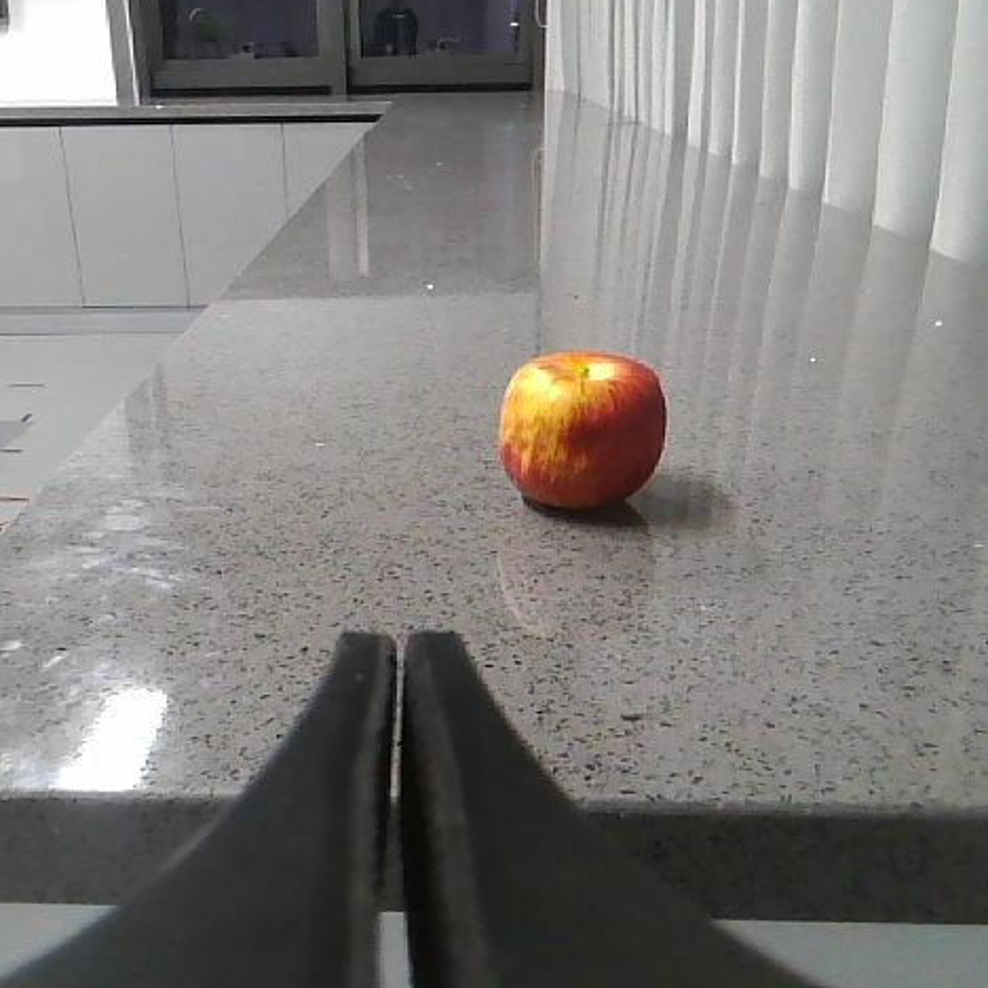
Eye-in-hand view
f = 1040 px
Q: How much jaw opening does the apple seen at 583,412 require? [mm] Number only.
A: 70
